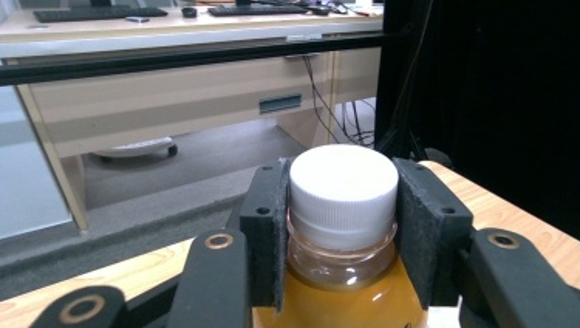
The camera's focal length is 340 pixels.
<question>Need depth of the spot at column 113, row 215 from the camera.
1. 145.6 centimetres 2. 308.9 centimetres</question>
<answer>1</answer>
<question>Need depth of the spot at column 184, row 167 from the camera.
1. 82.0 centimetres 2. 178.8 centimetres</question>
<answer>2</answer>
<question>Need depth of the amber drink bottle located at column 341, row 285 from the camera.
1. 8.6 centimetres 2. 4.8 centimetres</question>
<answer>1</answer>
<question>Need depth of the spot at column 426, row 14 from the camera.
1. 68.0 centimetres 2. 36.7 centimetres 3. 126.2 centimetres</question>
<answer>3</answer>
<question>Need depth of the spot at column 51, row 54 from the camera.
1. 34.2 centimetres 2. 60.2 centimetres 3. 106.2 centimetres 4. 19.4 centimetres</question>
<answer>3</answer>
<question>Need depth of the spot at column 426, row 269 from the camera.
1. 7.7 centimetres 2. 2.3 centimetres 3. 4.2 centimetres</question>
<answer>1</answer>
